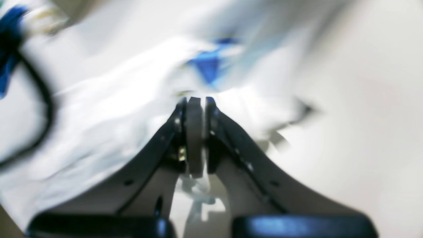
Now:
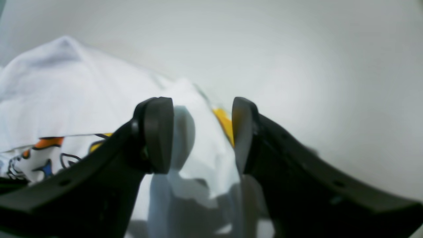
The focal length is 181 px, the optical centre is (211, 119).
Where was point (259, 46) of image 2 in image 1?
out of view
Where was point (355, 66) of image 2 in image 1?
out of view
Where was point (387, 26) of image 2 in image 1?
out of view
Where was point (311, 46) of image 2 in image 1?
out of view
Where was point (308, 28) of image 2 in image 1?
out of view
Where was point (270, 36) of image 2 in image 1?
out of view
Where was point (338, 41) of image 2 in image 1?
out of view
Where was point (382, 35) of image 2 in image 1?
out of view
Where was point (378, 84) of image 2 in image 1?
out of view
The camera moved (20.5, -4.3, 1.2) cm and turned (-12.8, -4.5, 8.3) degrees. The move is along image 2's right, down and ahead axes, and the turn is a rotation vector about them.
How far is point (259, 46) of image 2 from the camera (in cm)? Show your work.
In image 1: out of view, so can't triangulate
Depth ≈ 13.3 cm
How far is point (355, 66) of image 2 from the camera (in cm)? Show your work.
In image 1: out of view, so can't triangulate
Depth ≈ 11.1 cm
